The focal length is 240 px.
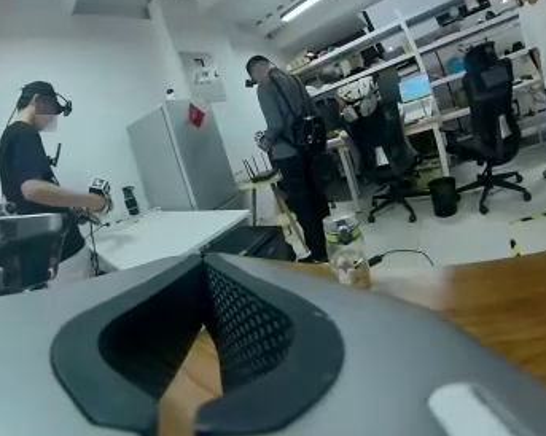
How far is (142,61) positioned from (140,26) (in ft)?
1.507

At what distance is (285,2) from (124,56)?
8.638 ft

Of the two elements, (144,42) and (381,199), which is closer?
(144,42)

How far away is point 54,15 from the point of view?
0.944 m

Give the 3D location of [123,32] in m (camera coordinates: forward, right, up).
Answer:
(1.476, -1.350, 1.676)

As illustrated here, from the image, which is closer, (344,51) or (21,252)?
(21,252)

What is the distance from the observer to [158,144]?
1.458 meters

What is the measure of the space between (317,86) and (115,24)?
298.7 centimetres

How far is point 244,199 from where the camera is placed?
2206 millimetres

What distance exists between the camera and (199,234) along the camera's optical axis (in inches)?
39.78

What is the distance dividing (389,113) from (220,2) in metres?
2.407

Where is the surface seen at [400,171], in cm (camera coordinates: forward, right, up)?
(195.7, 105.4, 32.5)

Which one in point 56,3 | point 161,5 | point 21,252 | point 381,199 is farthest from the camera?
point 381,199

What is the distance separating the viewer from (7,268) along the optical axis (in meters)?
0.192

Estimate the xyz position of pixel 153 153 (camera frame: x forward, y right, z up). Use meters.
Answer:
(1.518, -0.837, 0.425)

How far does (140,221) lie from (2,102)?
1.331 meters

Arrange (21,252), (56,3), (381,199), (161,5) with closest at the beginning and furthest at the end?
(21,252) < (56,3) < (161,5) < (381,199)

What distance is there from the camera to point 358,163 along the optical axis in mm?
2186

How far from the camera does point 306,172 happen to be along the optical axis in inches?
65.07

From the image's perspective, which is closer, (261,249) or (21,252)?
(21,252)

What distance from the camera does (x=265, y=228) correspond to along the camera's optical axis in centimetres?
163.1

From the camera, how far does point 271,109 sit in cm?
156.7

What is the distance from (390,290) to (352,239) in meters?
0.152
